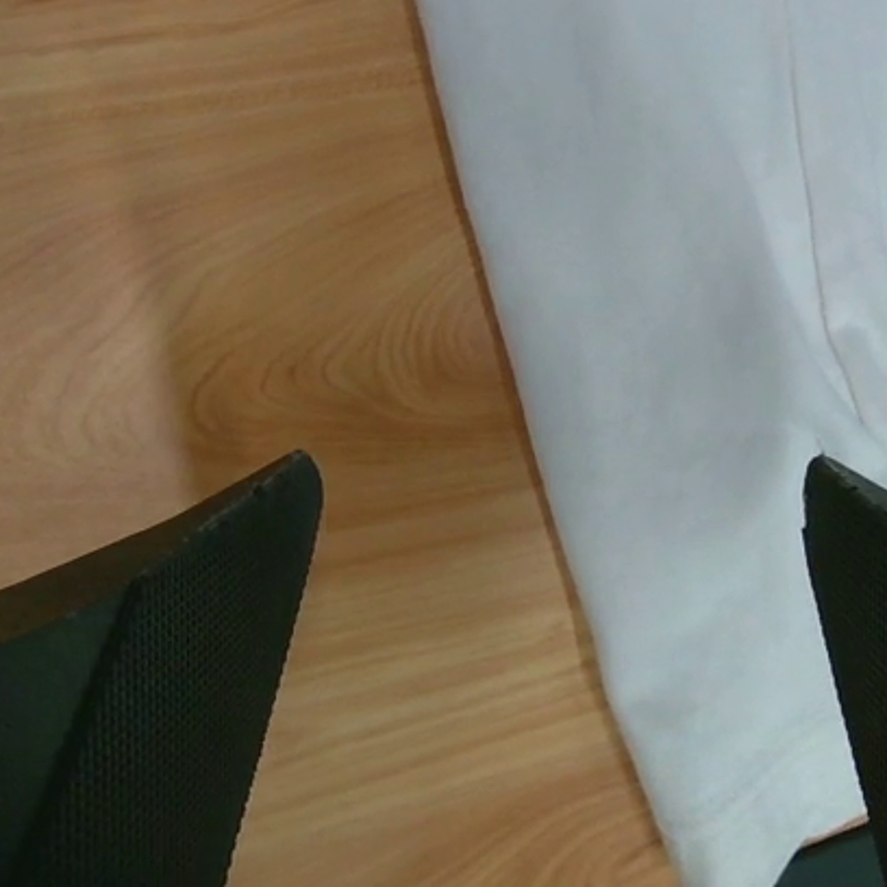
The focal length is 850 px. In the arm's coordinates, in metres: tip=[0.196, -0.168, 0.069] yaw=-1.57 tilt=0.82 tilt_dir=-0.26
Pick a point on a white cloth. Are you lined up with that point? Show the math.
White cloth: pixel (851, 138)
Spot straight below the gripper: (492, 436)
Gap right in the image ~ 0.092 m
Gap up in the image ~ 0.076 m
Image right, in the arm's axes = (cos(yaw), sin(yaw)) = (cos(-1.57), sin(-1.57)) = (0.001, -1.000)
Image up, in the arm's axes = (-sin(yaw), cos(yaw)) = (1.000, 0.001)
Move = gap right * image right + gap up * image up = 0.092 * (0.001, -1.000) + 0.076 * (1.000, 0.001) = (0.076, -0.092) m
New position = tip + move = (0.196, -0.168) + (0.076, -0.092) = (0.272, -0.260) m
Length of the move = sqrt(0.076**2 + (-0.092)**2) = 0.119 m
Lined up (within 0.02 m)? 0.119 >= 0.02, so no
